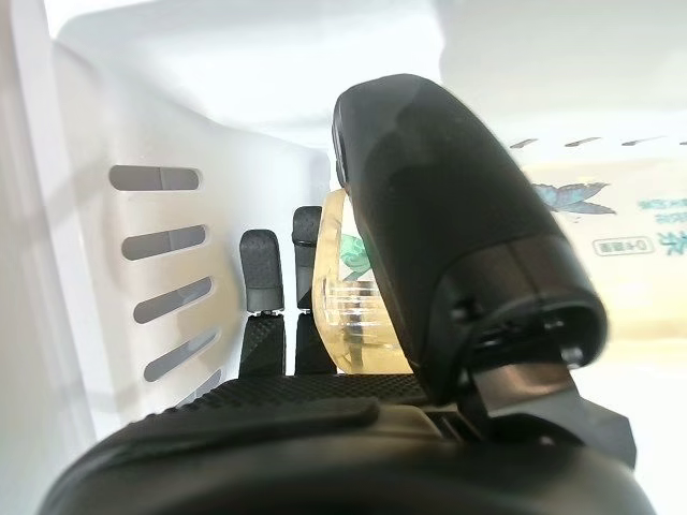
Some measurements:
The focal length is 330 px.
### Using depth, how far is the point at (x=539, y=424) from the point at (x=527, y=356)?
0.9 centimeters

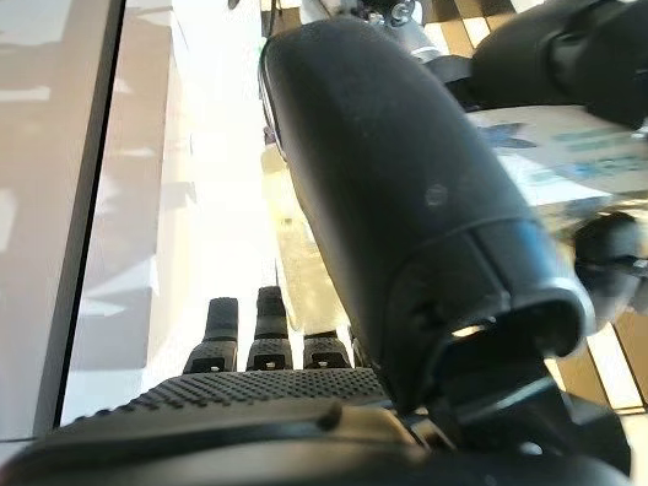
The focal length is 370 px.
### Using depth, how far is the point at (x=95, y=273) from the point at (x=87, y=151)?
10.4 centimeters

